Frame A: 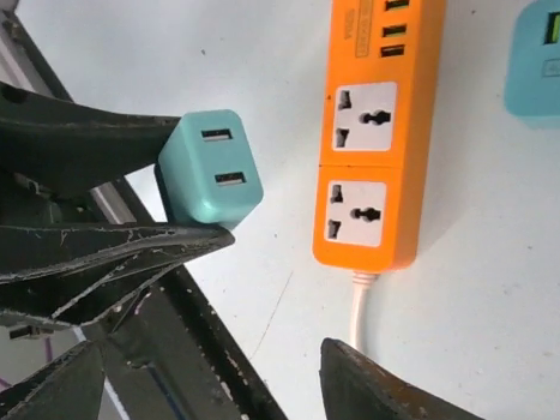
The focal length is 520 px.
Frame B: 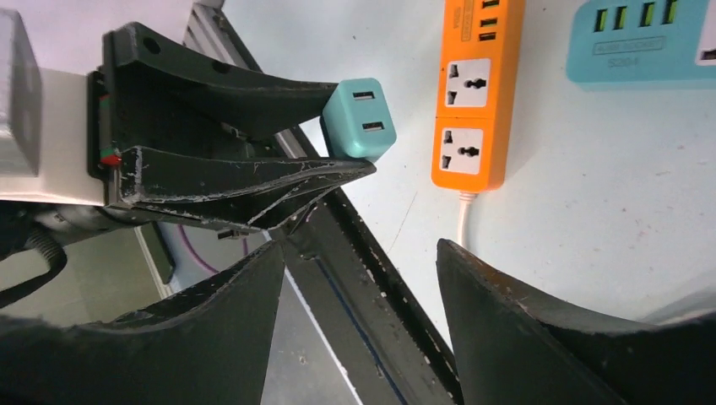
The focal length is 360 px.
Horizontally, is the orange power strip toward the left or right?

Right

